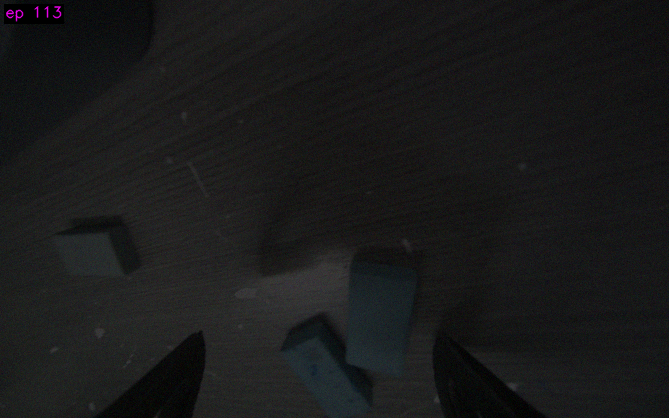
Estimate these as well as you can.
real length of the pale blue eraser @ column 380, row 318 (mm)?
45 mm
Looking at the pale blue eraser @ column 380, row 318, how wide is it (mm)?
25 mm
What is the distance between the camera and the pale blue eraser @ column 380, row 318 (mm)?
94 mm
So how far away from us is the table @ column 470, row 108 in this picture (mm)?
71 mm
